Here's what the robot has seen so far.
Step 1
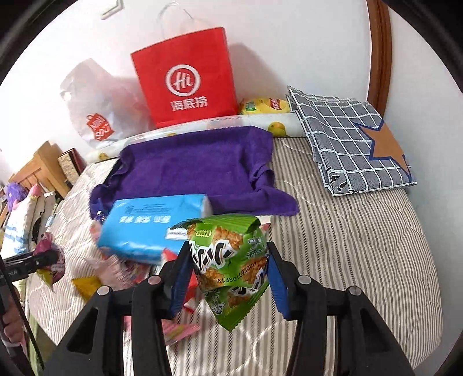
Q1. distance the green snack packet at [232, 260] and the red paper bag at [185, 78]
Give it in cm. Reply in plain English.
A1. The Euclidean distance from the green snack packet at [232, 260] to the red paper bag at [185, 78] measures 41.3 cm.

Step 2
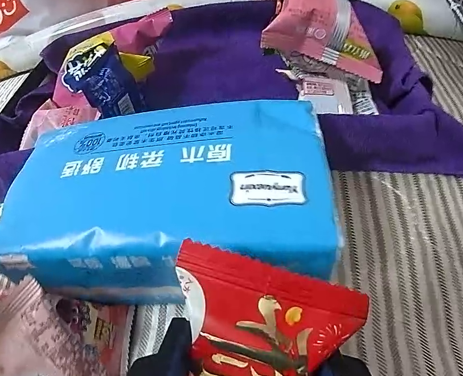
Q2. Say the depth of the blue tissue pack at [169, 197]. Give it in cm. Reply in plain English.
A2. From where the picture was taken, the blue tissue pack at [169, 197] is about 13.2 cm away.

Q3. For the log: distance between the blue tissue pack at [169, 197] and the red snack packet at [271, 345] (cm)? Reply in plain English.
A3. As the crow flies, the blue tissue pack at [169, 197] to the red snack packet at [271, 345] is 6.9 cm.

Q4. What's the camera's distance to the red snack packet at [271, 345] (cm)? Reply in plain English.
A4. In this image, the depth of the red snack packet at [271, 345] is roughly 8.6 cm.

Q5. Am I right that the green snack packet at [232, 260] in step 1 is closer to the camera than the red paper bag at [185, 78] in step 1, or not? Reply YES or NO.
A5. YES

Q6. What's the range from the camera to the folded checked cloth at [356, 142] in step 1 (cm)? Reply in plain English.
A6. From where the picture was taken, the folded checked cloth at [356, 142] in step 1 is about 29.7 cm away.

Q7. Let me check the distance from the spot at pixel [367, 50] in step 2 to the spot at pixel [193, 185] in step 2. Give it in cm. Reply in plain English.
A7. Between the spot at pixel [367, 50] in step 2 and the spot at pixel [193, 185] in step 2, the distance is 14.4 cm.

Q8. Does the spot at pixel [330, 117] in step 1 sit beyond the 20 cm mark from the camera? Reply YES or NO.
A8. YES

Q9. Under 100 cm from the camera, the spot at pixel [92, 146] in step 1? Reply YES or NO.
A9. YES

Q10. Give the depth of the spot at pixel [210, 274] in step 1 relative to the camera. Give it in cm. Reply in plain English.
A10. Along the camera's viewing axis, the spot at pixel [210, 274] in step 1 is 9.3 cm out.

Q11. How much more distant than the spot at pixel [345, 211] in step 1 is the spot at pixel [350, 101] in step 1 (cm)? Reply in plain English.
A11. The depth gap between the spot at pixel [345, 211] in step 1 and the farther spot at pixel [350, 101] in step 1 is 10.5 cm.

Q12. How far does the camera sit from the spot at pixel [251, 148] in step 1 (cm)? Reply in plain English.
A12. The distance between the camera and the spot at pixel [251, 148] in step 1 comes out to 33.3 cm.

